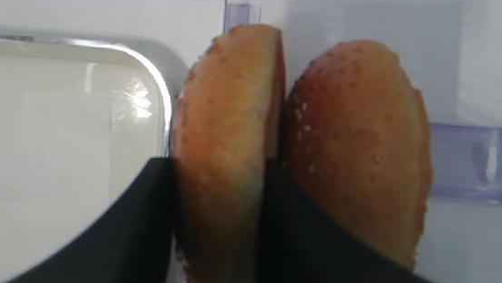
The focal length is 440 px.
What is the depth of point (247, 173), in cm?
10.7
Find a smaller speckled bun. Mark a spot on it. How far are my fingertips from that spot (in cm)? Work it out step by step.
Where the fingertips would meet: pixel (211, 187), depth ≈ 12.2 cm
Smaller speckled bun: pixel (358, 147), depth ≈ 11.8 cm
Ahead = object depth - fingertip depth = 11.8 - 12.2 = -0.4 cm
Right of the fingertips ≈ 3.9 cm
Down from the fingertips ≈ -1.2 cm
Total distance = √(ahead² + right² + down²) = √((-0.4)² + 3.9² + (-1.2)²) = 4.1 cm
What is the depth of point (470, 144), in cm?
20.0
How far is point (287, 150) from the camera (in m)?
0.138
